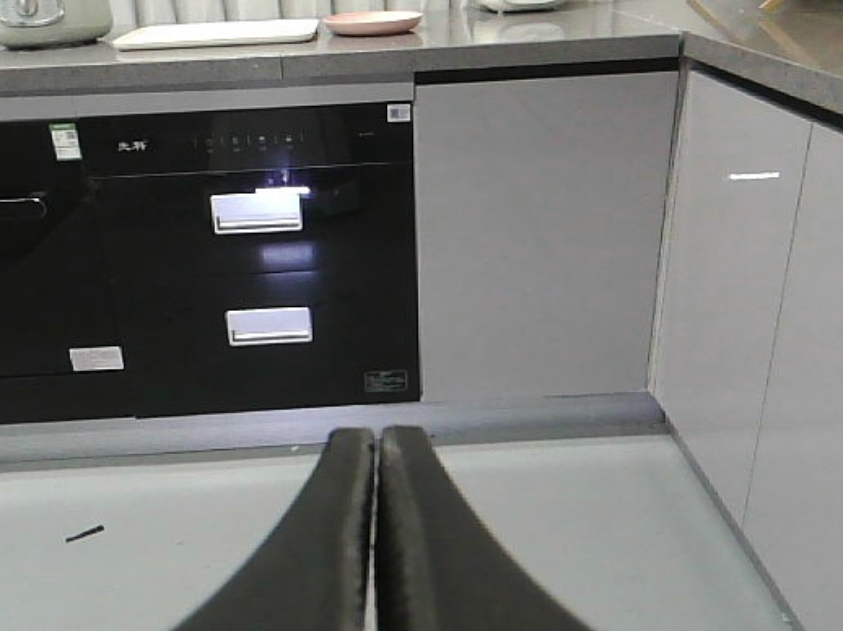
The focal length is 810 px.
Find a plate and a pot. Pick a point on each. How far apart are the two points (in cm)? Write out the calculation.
Plate: pixel (352, 21), depth ≈ 152.2 cm
Pot: pixel (38, 8), depth ≈ 151.4 cm
Gap across the image ≈ 58.3 cm
Depth gap = 152.2 − 151.4 = 0.8 cm
Distance = √(gap across the image² + depth gap²) = √(58.3² + 0.8²) = 58.3 cm
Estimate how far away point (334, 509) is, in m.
0.091
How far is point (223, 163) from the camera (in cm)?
146.1
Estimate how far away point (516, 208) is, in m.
1.505
